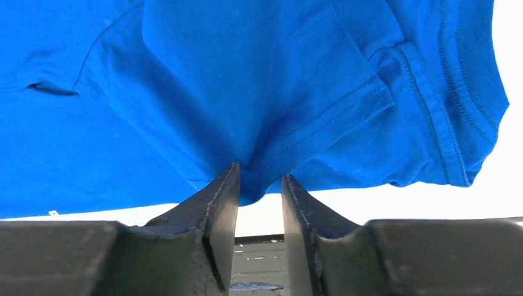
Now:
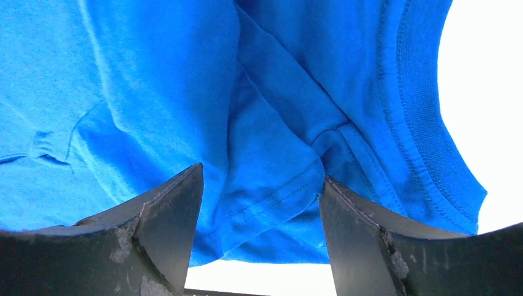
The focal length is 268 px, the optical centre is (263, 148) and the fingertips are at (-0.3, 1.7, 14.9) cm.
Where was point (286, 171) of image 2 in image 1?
[339, 88]
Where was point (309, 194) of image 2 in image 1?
[363, 110]
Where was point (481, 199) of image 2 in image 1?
[504, 109]
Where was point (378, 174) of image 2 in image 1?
[431, 91]
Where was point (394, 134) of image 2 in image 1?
[442, 49]
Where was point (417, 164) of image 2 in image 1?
[457, 80]
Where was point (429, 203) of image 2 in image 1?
[462, 114]
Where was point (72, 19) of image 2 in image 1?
out of view
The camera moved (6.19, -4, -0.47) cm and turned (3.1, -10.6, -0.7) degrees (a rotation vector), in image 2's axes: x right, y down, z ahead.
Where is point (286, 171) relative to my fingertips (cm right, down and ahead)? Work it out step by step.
Match in image 1: (339, 88)
Lens distortion: small
With the camera's turn undone = (339, 88) rotated by (-3.1, 10.6, 0.7) degrees = (396, 101)
Disparity in x = 396 - 286 = 110 px
Pixels from centre = 396 - 263 = 133 px
Depth = (focal length * move right - pixels from centre * move ahead) / disparity = (268 * 6.19 - 133 * (-0.47)) / 110 = (1658.92 - (-62.51)) / 110 = 1721.43 / 110 = 15.6 cm
Right of the camera = (x - centre x) * depth / focal length = (286 - 263) * 15.6 / 268 = 1.3 cm
Down from the camera = (y - centre y) * depth / focal length = (171 - 148) * 15.6 / 268 = 1.3 cm
Offset = (right, down, depth) - fingertips = (1.3, 1.3, 15.6) - (-0.3, 1.7, 14.9) = (1.6, -0.4, 0.7) cm
Between the fingers? maybe
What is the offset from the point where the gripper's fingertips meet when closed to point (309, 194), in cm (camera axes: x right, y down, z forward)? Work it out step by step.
Match in image 1: (363, 110)
Lens distortion: small
With the camera's turn undone = (363, 110) rotated by (-3.1, 10.6, 0.7) degrees = (424, 124)
Disparity in x = 424 - 309 = 115 px
Pixels from centre = 424 - 263 = 161 px
Depth = (focal length * move right - pixels from centre * move ahead) / disparity = (268 * 6.19 - 161 * (-0.47)) / 115 = (1658.92 - (-75.67)) / 115 = 1734.59 / 115 = 15.1 cm
Right of the camera = (x - centre x) * depth / focal length = (309 - 263) * 15.1 / 268 = 2.6 cm
Down from the camera = (y - centre y) * depth / focal length = (194 - 148) * 15.1 / 268 = 2.6 cm
Offset = (right, down, depth) - fingertips = (2.6, 2.6, 15.1) - (-0.3, 1.7, 14.9) = (2.9, 0.9, 0.2) cm
Between the fingers? maybe
